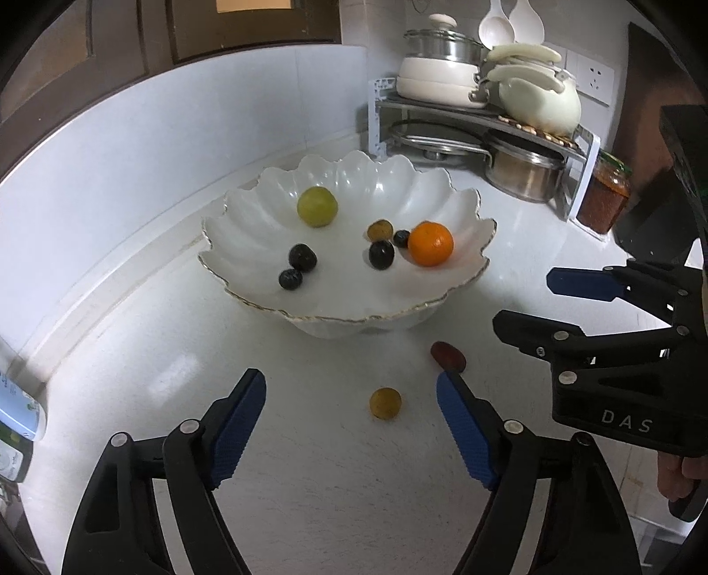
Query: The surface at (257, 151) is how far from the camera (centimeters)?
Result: 35.4 cm
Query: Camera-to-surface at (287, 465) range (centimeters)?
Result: 15.9 cm
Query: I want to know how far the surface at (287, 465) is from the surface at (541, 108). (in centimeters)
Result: 54.5 cm
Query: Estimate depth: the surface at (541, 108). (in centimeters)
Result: 26.4 cm
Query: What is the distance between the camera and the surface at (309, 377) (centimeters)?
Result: 20.5 cm
